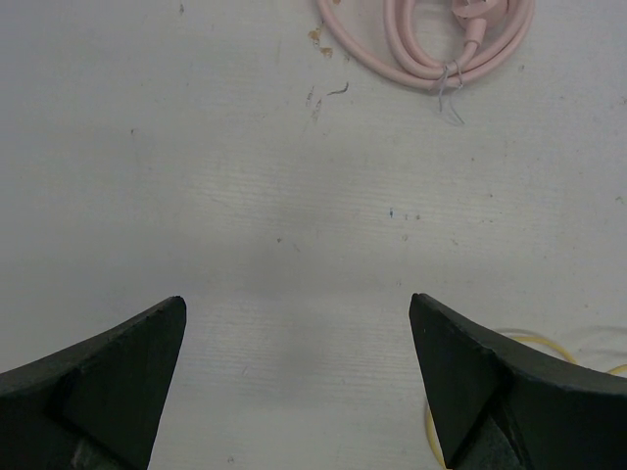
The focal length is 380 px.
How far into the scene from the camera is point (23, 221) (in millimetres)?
256

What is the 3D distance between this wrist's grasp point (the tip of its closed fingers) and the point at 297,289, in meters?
0.110

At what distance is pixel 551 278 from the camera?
10.22 inches

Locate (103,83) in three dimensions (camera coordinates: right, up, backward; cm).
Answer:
(-14.7, 10.5, -25.7)

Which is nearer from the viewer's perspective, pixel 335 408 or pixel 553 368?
pixel 553 368

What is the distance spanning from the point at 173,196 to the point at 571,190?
0.892 ft

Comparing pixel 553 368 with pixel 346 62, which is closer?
pixel 553 368

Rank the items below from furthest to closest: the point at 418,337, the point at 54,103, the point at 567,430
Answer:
the point at 54,103 → the point at 418,337 → the point at 567,430

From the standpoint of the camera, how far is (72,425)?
7.8cm

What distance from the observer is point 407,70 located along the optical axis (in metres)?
0.256

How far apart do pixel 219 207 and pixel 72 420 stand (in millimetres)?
190

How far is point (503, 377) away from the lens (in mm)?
78

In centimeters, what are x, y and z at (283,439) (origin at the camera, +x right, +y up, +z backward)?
(-2.5, -13.6, -25.7)

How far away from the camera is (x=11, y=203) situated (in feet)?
0.841

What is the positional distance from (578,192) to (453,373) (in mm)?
220

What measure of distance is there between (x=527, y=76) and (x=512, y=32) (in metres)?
0.037

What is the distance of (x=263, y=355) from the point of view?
0.257 metres

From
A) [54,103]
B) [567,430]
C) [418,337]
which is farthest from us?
[54,103]

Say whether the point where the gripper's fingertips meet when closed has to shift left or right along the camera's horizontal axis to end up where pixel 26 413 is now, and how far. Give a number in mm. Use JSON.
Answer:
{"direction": "left", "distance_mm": 43}

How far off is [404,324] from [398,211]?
0.076 metres

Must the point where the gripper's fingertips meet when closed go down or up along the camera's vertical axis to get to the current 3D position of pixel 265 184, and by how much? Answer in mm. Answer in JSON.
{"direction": "up", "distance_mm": 61}

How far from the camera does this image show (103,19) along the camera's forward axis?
25.7 cm

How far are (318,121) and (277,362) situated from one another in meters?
0.165

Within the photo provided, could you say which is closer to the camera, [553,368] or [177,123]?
[553,368]

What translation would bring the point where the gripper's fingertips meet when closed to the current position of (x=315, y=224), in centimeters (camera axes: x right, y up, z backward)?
(0.6, 3.3, -11.0)

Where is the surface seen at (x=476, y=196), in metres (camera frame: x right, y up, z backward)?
(0.107, 0.028, -0.259)

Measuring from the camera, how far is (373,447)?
0.258 meters
